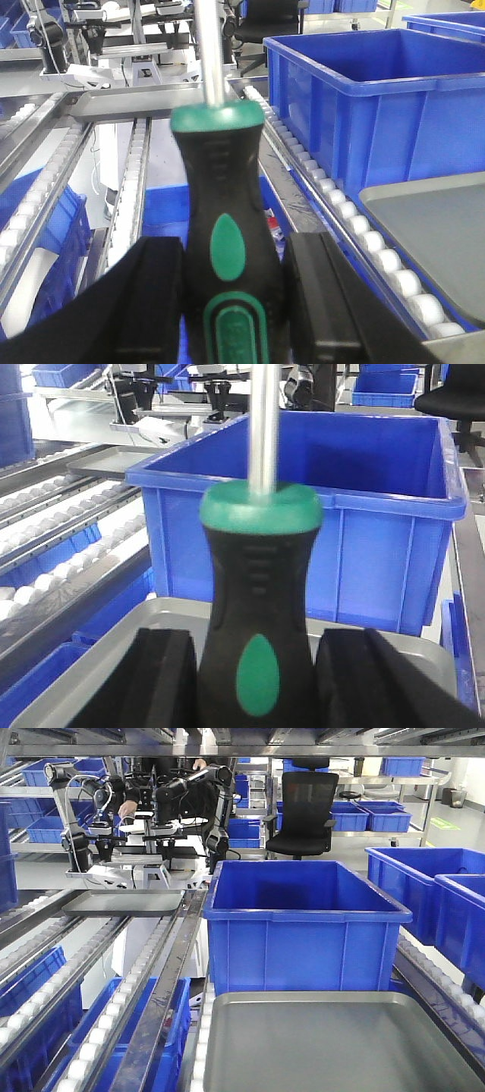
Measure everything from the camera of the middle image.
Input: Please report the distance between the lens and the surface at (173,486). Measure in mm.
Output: 515 mm
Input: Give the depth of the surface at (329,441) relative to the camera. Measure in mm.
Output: 892 mm
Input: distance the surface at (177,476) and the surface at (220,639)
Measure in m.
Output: 0.425 m
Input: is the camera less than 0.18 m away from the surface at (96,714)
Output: yes
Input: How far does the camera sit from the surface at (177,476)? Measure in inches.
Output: 20.2 in
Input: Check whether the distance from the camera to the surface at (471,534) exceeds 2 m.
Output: no
